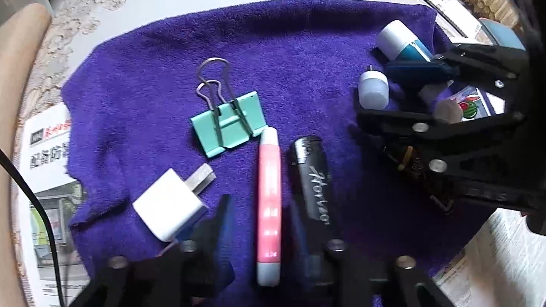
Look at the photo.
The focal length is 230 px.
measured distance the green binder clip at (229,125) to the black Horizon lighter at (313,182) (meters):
0.06
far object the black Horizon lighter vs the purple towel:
purple towel
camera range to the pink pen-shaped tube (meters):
0.12
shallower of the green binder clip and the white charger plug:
white charger plug
